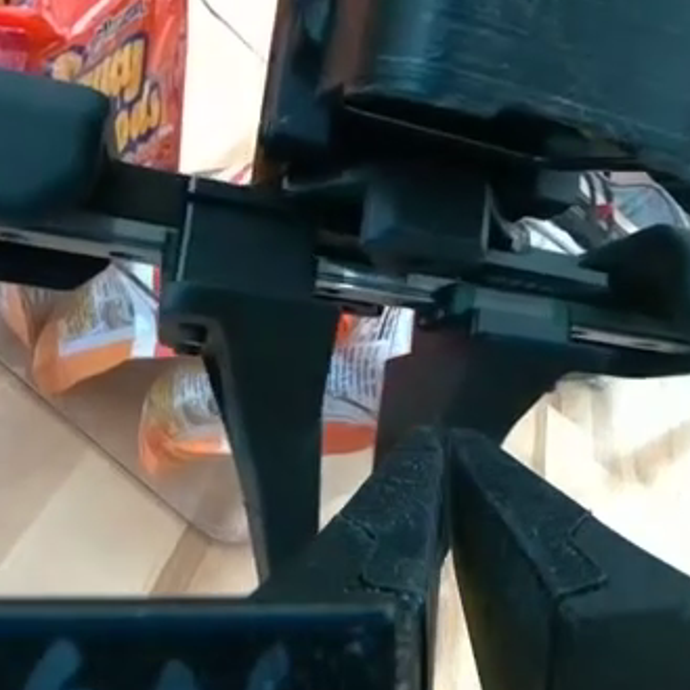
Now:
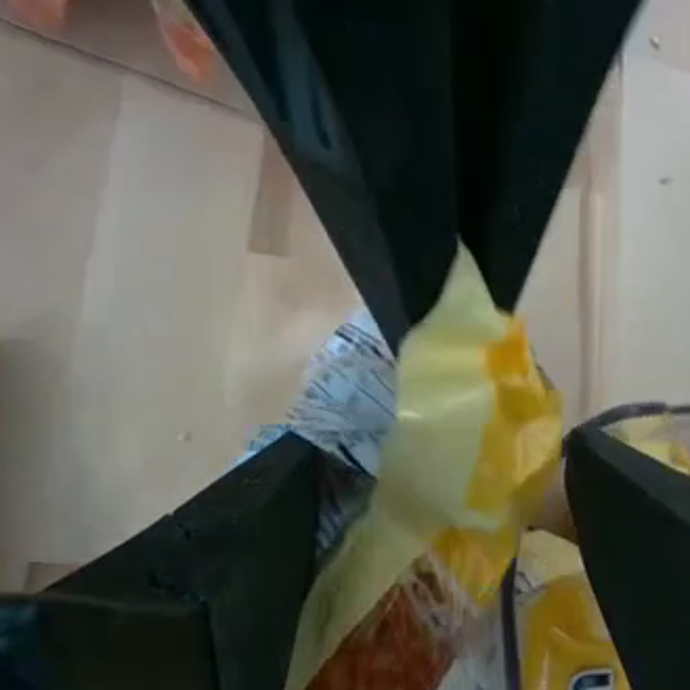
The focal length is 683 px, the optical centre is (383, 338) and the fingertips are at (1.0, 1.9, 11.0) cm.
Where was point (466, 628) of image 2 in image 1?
out of view
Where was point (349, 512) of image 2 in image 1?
out of view
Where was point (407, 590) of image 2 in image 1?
out of view
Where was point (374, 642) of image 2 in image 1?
out of view
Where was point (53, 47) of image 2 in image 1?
[43, 406]
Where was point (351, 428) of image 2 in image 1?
out of view
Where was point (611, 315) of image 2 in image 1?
out of view
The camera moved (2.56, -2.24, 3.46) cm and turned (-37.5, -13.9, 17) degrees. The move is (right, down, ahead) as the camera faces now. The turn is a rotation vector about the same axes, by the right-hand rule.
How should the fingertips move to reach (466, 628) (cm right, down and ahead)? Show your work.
Match in image 1: out of view, so can't triangulate
Depth by eye ~ 9.2 cm
Right of the camera = (x - centre x) * depth / focal length = (466 - 383) * 9.2 / 683 = 1.1 cm
Down from the camera = (y - centre y) * depth / focal length = (628 - 338) * 9.2 / 683 = 3.9 cm
From the fingertips = (right, down, depth) - fingertips = (1.1, 3.9, 9.2) - (1.0, 1.9, 11.0) = (0.1, 2.0, -1.8) cm
Would the fingertips close on that exact spot? maybe
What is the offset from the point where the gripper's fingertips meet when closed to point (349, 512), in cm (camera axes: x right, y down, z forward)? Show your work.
Match in image 1: out of view, so can't triangulate
Depth by eye ~ 9.5 cm
Right of the camera = (x - centre x) * depth / focal length = (349 - 383) * 9.5 / 683 = -0.5 cm
Down from the camera = (y - centre y) * depth / focal length = (512 - 338) * 9.5 / 683 = 2.4 cm
From the fingertips = (right, down, depth) - fingertips = (-0.5, 2.4, 9.5) - (1.0, 1.9, 11.0) = (-1.5, 0.5, -1.5) cm
Would the fingertips close on that exact spot? yes
